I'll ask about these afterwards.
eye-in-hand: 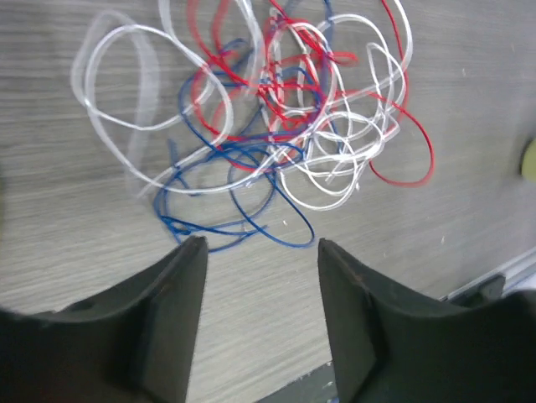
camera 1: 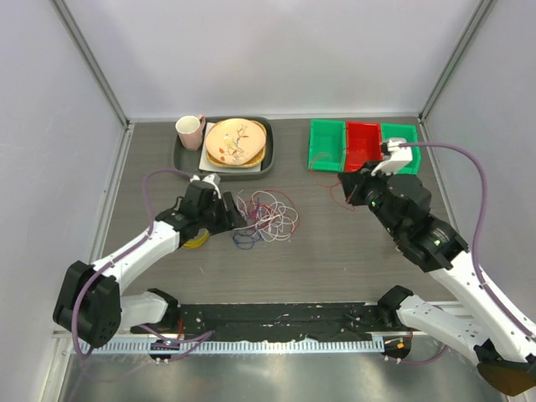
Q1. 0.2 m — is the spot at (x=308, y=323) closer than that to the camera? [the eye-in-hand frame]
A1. No

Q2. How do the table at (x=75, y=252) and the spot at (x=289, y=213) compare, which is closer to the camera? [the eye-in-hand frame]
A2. table at (x=75, y=252)

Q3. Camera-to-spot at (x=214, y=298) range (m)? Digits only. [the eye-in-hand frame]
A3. 0.243

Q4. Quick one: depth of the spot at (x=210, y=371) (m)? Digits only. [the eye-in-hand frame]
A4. 0.261

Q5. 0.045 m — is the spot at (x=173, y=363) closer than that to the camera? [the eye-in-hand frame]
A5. No

